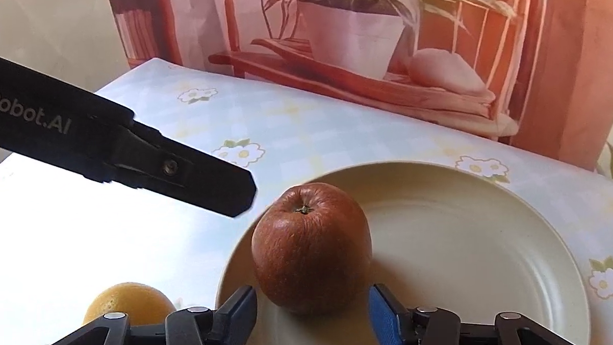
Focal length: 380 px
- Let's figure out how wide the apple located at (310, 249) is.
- 5.9cm
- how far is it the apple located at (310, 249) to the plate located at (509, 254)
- 12.6cm
